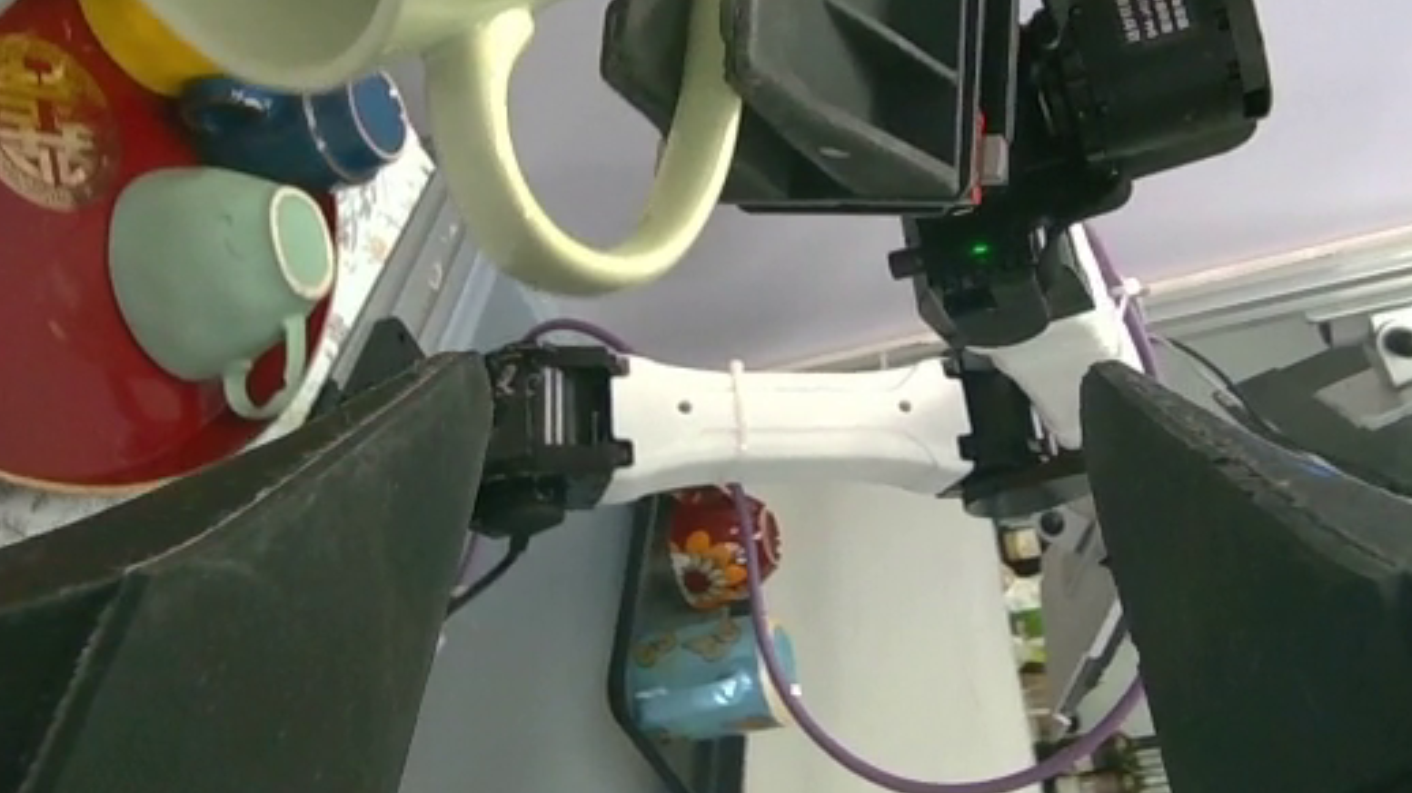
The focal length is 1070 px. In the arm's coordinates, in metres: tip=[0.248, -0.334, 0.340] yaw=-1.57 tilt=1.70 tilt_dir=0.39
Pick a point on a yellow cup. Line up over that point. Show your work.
Yellow cup: pixel (137, 39)
Spot straight below the gripper: left of the image
Error right in the image ≈ -0.050 m, after correcting for the viewing angle (in raw pixels, the point is right of the landing spot)
Error up in the image ≈ 0.320 m
Image right, in the arm's axes = (cos(yaw), sin(yaw)) = (cos(-1.57), sin(-1.57)) = (0.001, -1.000)
Image up, in the arm's axes = (-sin(yaw), cos(yaw)) = (1.000, 0.001)
Move = error right × image right + error up × image up = -0.050 × (0.001, -1.000) + 0.320 × (1.000, 0.001) = (0.320, 0.050) m
New position = tip + move = (0.248, -0.334) + (0.320, 0.050) = (0.568, -0.284) m
Length of the move = √(0.320² + 0.050²) = 0.324 m
Lined up to begin with (within 0.02 m)? 0.324 ≥ 0.02, so no
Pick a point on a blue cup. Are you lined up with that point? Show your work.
Blue cup: pixel (325, 140)
Spot straight below the gripper: left of the image
Error right in the image ≈ 0.020 m
Error up in the image ≈ 0.332 m
Image right, in the arm's axes = (cos(yaw), sin(yaw)) = (cos(-1.57), sin(-1.57)) = (0.001, -1.000)
Image up, in the arm's axes = (-sin(yaw), cos(yaw)) = (1.000, 0.001)
Move = error right × image right + error up × image up = 0.020 × (0.001, -1.000) + 0.332 × (1.000, 0.001) = (0.332, -0.020) m
New position = tip + move = (0.248, -0.334) + (0.332, -0.020) = (0.580, -0.354) m
Length of the move = √(0.332² + (-0.020)²) = 0.333 m
Lined up (within 0.02 m)? 0.333 ≥ 0.02, so no
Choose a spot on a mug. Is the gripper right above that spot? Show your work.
Mug: pixel (222, 257)
Spot straight below the gripper: left of the image
Error right in the image ≈ 0.036 m
Error up in the image ≈ 0.260 m
Image right, in the arm's axes = (cos(yaw), sin(yaw)) = (cos(-1.57), sin(-1.57)) = (0.001, -1.000)
Image up, in the arm's axes = (-sin(yaw), cos(yaw)) = (1.000, 0.001)
Move = error right × image right + error up × image up = 0.036 × (0.001, -1.000) + 0.260 × (1.000, 0.001) = (0.260, -0.036) m
New position = tip + move = (0.248, -0.334) + (0.260, -0.036) = (0.508, -0.370) m
Length of the move = √(0.260² + (-0.036)²) = 0.262 m
Lined up (within 0.02 m)? 0.262 ≥ 0.02, so no
